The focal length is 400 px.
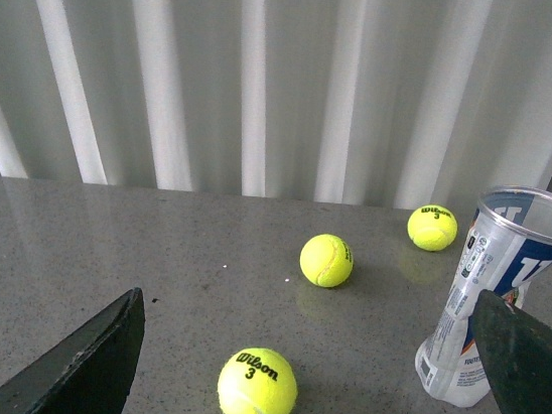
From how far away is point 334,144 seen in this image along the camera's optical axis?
668 millimetres

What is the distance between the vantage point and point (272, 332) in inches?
17.54

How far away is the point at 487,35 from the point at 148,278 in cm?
56.4

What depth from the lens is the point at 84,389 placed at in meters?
0.071

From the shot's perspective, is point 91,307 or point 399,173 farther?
point 399,173

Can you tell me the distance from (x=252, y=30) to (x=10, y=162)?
508mm

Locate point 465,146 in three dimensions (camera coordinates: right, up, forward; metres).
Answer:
(0.311, 0.099, 0.667)

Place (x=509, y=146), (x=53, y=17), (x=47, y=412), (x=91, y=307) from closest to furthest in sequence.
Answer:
(x=47, y=412), (x=91, y=307), (x=53, y=17), (x=509, y=146)

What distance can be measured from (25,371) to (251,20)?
1.910ft

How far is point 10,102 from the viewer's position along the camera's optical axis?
679 mm

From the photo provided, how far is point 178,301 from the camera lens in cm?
48.0

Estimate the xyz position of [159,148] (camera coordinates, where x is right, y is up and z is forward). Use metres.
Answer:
(-0.202, 0.101, 0.699)

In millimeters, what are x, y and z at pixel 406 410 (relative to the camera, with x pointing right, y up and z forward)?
(123, -191, 371)

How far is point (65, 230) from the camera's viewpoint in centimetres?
59.8

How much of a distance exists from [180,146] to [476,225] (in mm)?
507

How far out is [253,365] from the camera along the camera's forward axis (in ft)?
1.088

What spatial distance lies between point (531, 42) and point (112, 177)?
70.1 cm

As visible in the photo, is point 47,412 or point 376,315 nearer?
point 47,412

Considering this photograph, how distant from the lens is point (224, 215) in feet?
2.186

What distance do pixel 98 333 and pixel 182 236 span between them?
53.7 cm

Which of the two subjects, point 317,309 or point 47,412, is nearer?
point 47,412

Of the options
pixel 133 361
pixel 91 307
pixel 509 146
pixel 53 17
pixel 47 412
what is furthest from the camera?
pixel 509 146

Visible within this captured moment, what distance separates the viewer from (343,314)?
1.565 ft
